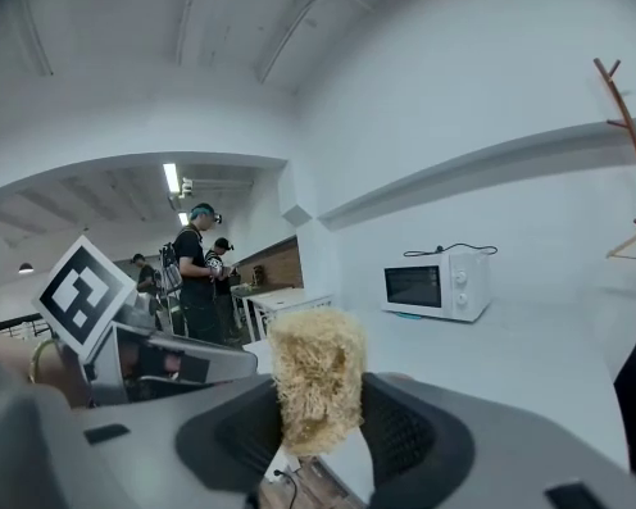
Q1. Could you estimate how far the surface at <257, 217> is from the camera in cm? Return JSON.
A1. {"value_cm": 362.4}

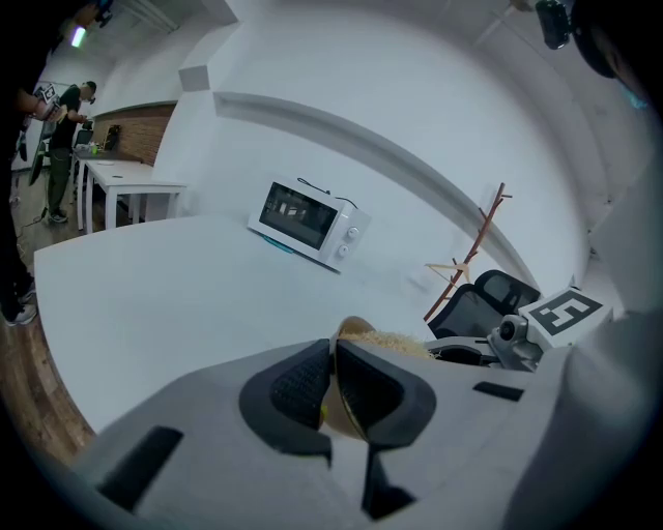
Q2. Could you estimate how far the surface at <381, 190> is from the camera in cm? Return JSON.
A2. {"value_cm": 92.9}

